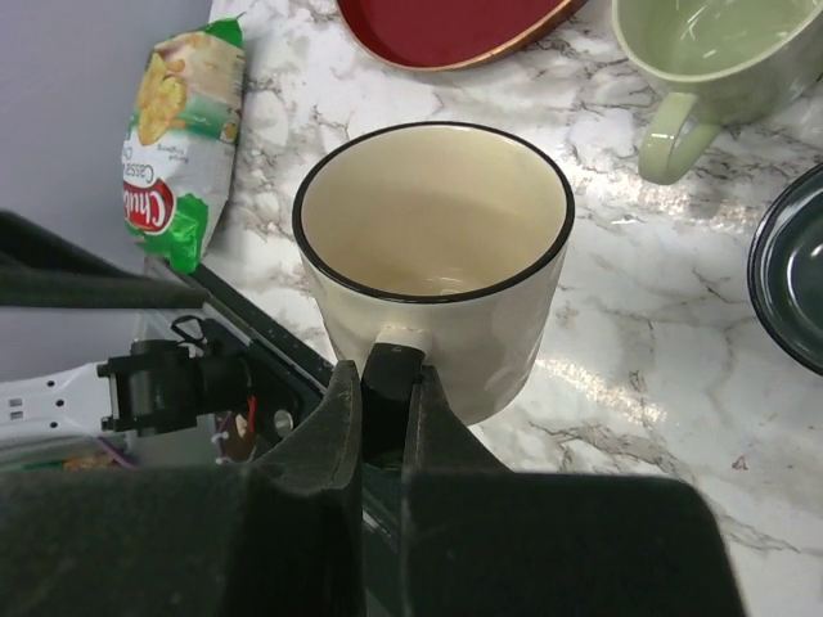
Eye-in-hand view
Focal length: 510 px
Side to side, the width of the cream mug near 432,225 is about 7.7 cm.
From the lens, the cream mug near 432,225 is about 20.4 cm away.
